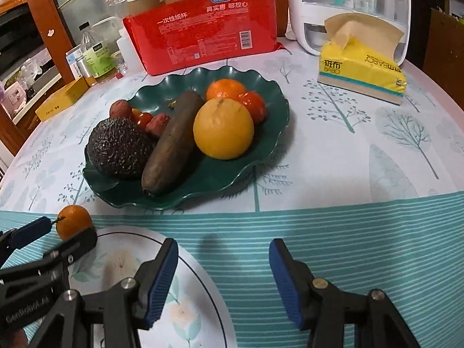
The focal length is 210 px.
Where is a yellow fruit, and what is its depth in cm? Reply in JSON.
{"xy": [223, 123], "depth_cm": 15.3}
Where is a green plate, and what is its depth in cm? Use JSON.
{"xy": [204, 176], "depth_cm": 17.9}
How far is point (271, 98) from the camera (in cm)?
21.4
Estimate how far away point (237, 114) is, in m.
0.15
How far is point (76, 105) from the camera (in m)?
0.41
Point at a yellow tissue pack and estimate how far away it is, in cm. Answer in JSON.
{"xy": [354, 62], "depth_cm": 20.1}
